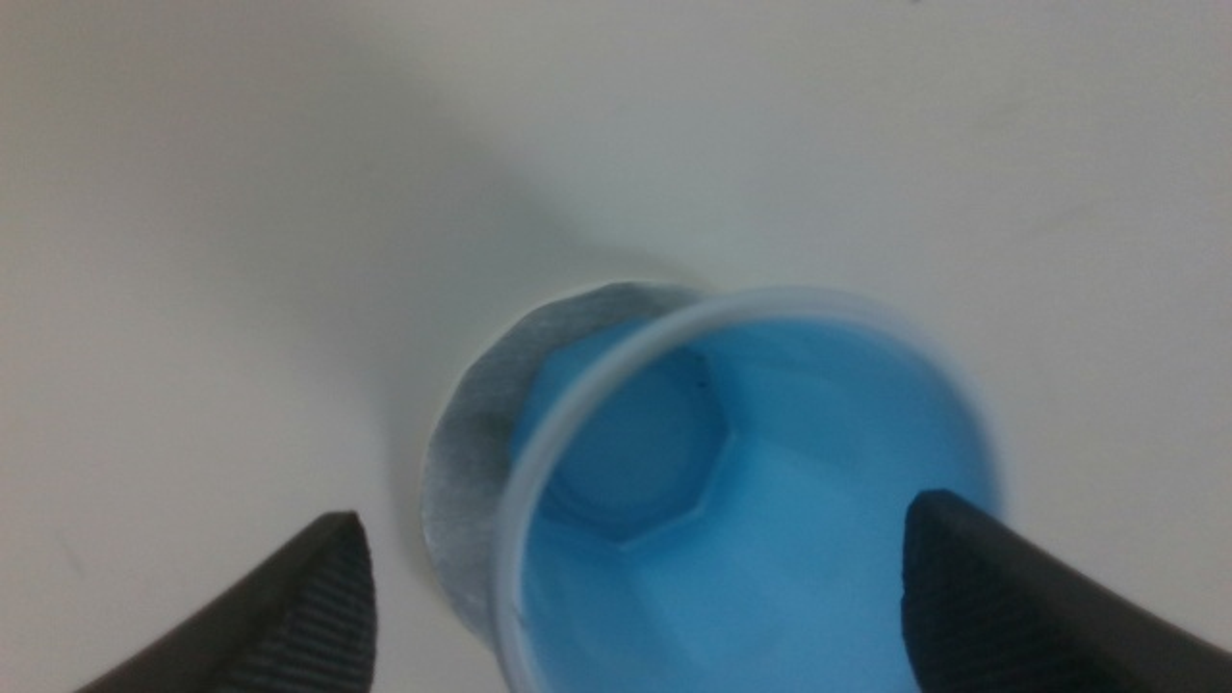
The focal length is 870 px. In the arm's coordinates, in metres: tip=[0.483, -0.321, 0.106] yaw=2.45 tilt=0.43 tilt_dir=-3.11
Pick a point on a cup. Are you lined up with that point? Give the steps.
Cup: pixel (742, 509)
Going straight down, the gripper lands at: (532, 472)
Error right in the picture ≈ 0.050 m
Error up in the picture ≈ -0.015 m
Picture right, in the arm's axes = (cos(yaw), sin(yaw)) = (cos(2.45), sin(2.45)) = (-0.770, 0.638)
Picture up, in the arm's axes = (-sin(yaw), cos(yaw)) = (-0.638, -0.770)
Move = error right × picture right + error up × picture up = 0.050 × (-0.770, 0.638) + (-0.015) × (-0.638, -0.770) = (-0.029, 0.043) m
Target = tip + move = (0.483, -0.321) + (-0.029, 0.043) = (0.454, -0.278) m
Length of the move = √((-0.029)² + 0.043²) = 0.052 m
Lined up (within 0.02 m)? 0.052 ≥ 0.02, so no
